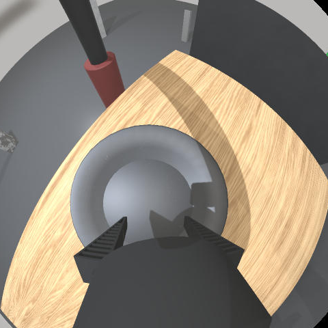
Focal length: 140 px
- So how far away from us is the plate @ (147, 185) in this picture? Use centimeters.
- approximately 23.5 cm
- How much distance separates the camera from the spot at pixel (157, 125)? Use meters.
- approximately 0.238 m
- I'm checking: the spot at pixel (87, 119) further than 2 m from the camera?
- nope
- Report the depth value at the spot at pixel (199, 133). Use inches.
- approximately 10.4 in
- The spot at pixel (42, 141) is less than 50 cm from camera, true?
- nope
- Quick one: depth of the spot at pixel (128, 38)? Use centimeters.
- approximately 148.1 cm
